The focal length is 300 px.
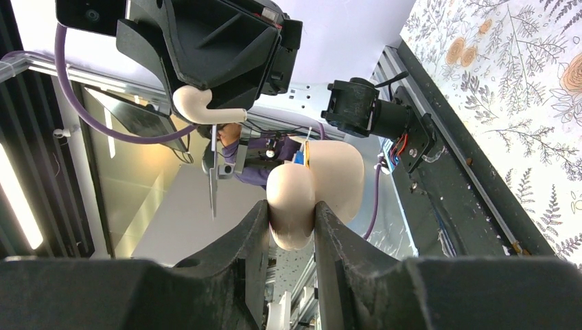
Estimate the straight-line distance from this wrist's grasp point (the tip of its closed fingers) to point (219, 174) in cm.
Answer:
84.1

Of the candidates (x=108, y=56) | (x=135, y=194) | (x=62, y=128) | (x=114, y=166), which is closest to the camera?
(x=108, y=56)

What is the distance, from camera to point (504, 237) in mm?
291

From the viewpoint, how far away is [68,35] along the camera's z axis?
76.3cm

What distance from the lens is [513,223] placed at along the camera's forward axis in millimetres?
286

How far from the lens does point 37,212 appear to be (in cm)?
266.6

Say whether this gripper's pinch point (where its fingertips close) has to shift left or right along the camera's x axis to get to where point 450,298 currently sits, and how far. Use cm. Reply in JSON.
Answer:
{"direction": "right", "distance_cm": 1.7}

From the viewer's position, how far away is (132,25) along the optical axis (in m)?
0.192

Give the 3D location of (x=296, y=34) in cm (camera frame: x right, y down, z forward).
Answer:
(0.3, -14.1, 31.4)

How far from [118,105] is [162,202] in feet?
6.161

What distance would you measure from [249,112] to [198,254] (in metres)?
0.796

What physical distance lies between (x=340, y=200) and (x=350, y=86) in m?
0.370

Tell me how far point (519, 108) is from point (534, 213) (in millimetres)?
114

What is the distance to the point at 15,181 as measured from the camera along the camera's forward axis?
2292 millimetres

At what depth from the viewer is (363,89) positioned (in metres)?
0.476

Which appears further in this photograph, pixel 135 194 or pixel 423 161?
pixel 135 194

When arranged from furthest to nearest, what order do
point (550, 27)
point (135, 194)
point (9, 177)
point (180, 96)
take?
point (135, 194) > point (9, 177) > point (550, 27) > point (180, 96)

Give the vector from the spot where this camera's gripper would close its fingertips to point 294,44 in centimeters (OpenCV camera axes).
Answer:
(0.1, -15.2, 17.0)

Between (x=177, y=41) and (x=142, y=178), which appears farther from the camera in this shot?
(x=142, y=178)

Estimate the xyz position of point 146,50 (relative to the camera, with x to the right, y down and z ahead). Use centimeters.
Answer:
(-9.3, -7.4, 18.6)

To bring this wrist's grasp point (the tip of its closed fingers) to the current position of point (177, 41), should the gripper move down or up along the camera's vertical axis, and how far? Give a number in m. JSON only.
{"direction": "up", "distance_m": 0.080}

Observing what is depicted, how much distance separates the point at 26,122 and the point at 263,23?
2997 millimetres

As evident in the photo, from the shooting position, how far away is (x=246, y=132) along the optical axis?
2.972 ft

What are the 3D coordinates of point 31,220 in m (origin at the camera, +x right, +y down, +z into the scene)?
(-2.295, 0.454, 2.570)

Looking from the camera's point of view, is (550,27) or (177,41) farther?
(550,27)

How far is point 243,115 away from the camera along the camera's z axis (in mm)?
134

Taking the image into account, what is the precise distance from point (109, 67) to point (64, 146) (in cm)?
258.8
